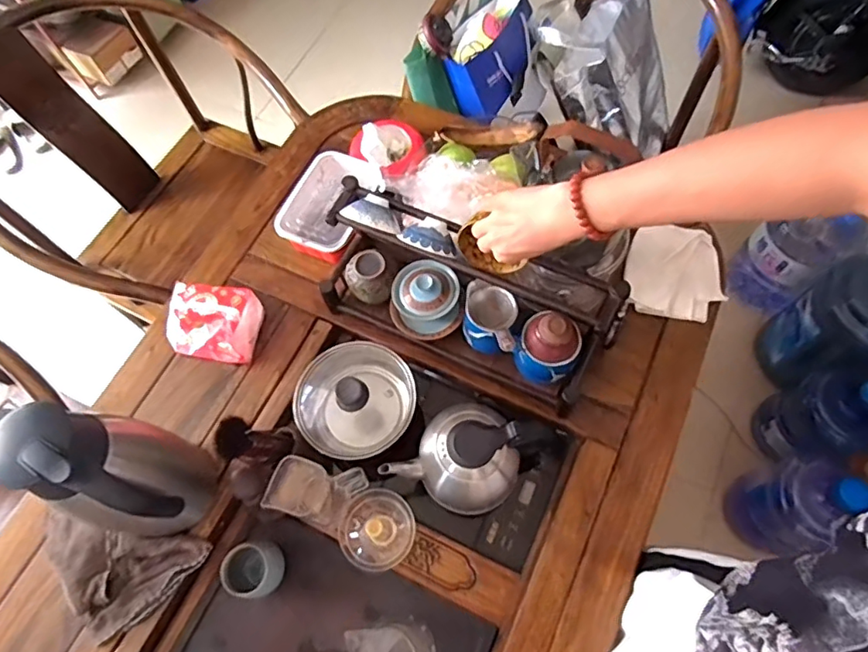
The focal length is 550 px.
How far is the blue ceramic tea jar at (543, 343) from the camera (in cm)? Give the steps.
Opposite edges: (547, 310), (547, 385)
Real size ≈ 10.0 cm
Apparent size = 385 - 310 = 75 px
Depth = focal length × real size / apparent size = 550 × 10.0 / 75 = 73.3 cm
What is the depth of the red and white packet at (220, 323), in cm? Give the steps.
Opposite edges: (166, 320), (263, 320)
Real size ≈ 14.4 cm
Apparent size = 263 - 166 = 97 px
Depth = focal length × real size / apparent size = 550 × 14.4 / 97 = 81.6 cm
